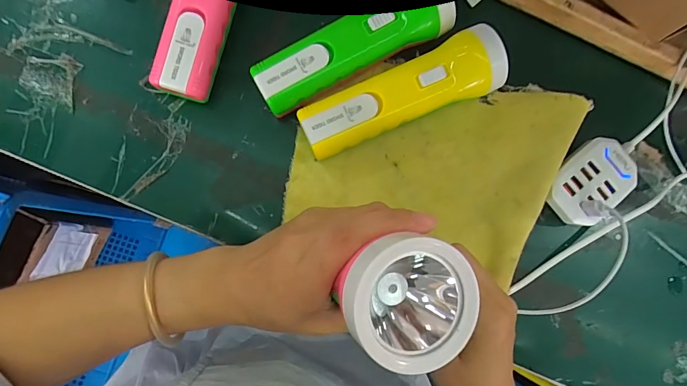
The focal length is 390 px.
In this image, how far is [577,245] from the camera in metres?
0.33

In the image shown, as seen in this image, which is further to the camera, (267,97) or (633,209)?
(633,209)

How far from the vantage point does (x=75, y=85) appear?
315 mm

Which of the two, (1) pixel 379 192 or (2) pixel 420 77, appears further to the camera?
(1) pixel 379 192

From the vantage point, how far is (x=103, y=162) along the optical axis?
0.31 metres

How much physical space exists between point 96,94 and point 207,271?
18.7 centimetres

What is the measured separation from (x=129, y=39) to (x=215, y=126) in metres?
0.10

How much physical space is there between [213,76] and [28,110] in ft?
0.49

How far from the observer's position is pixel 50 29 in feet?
1.05

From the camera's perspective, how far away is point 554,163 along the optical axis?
0.31 meters

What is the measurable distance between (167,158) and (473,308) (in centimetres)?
26.2

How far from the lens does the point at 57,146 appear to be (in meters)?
0.31

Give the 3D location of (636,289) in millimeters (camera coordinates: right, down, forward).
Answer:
(253, 84, 338)

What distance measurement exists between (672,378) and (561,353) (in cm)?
10.1

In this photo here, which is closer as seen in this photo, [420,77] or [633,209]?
[420,77]

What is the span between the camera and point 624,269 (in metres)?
0.34

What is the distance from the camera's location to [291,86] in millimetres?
297

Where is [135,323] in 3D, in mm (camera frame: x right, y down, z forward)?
(-125, 79, 235)

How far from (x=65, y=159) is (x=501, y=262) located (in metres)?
0.35

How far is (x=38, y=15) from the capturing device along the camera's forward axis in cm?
31.8

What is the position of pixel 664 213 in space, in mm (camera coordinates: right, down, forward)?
(286, 18, 349)
